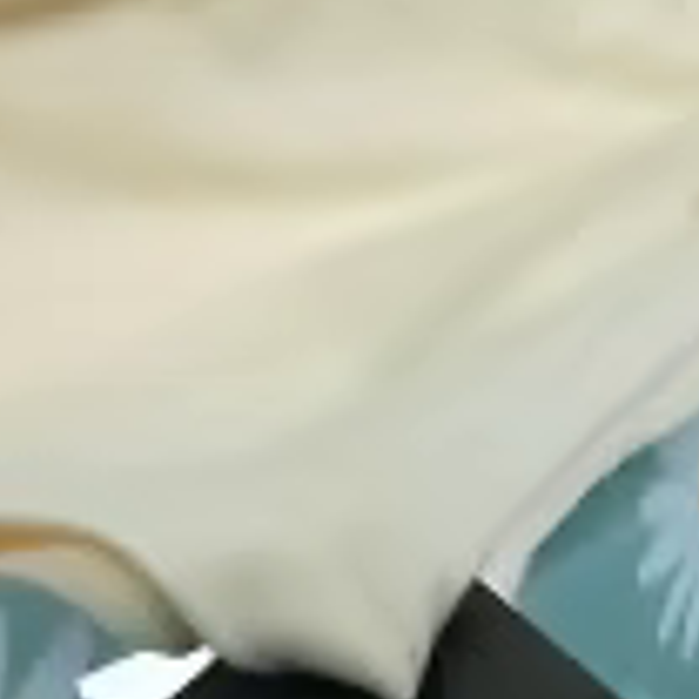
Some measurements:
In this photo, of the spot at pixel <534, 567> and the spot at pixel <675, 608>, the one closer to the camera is the spot at pixel <534, 567>.
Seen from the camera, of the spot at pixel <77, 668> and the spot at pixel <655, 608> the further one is the spot at pixel <655, 608>.
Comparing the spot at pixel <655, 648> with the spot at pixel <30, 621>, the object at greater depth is the spot at pixel <655, 648>.
